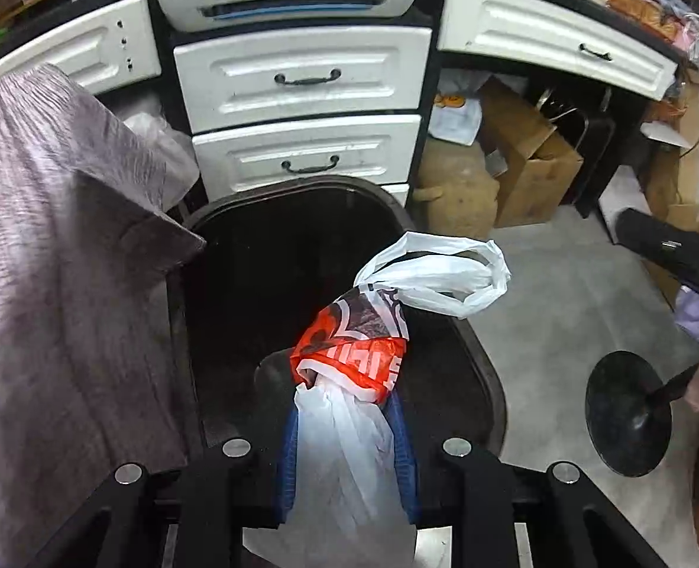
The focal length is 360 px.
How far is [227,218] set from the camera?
319 millimetres

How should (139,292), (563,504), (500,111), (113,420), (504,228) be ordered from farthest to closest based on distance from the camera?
(504,228), (500,111), (139,292), (113,420), (563,504)

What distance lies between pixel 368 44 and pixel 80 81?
0.48m

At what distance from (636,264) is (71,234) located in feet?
4.86

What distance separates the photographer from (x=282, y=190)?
326mm

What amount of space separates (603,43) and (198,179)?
3.002 ft

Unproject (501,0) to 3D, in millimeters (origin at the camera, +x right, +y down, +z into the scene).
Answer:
(265, -495, 448)

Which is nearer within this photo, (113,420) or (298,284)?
(113,420)

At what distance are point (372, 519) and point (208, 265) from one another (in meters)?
0.29

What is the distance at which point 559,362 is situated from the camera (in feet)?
2.64

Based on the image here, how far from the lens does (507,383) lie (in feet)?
2.53

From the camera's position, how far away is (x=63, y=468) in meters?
0.07

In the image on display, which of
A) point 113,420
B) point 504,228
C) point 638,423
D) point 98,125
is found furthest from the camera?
point 504,228

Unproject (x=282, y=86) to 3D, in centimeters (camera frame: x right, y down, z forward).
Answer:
(-11.0, -33.0, 53.5)

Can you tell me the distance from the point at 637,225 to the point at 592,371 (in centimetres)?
89.1

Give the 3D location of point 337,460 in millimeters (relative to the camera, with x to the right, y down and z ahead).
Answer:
(-3, 48, 91)

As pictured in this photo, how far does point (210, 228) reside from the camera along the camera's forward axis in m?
0.31

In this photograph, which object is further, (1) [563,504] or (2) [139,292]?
(2) [139,292]

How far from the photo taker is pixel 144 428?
14.2cm

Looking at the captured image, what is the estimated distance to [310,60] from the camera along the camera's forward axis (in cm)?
50.8

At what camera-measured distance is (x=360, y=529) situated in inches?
3.29

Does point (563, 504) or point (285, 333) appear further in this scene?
point (285, 333)

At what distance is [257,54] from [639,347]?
48.05 inches
